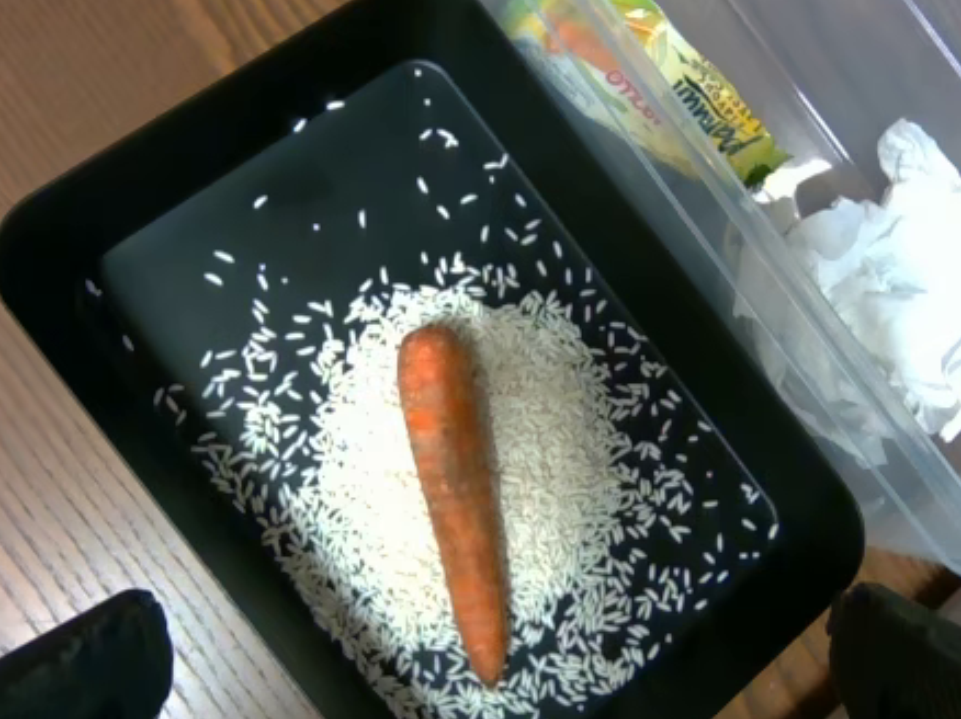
Is the white tissue near (907, 275) sitting left or right of the fingertips? Answer: Right.
How far left/right must the TCP travel to sit in line with the black tray near (49, 264)? Give it in cm. A rough figure will do. Answer: 15 centimetres to the left.
Still short of the orange carrot near (455, 494) after the jaws advance 20 centimetres straight ahead? Yes or no? Answer: No.
Going 31 centimetres along the direction the fingers point: short of the black tray near (49, 264) still? Yes or no? Answer: No.
How far away along the pointing direction is the white tissue near (907, 275) from the gripper fingertips? Give it in cm. A rough figure will do. Answer: 20 centimetres.
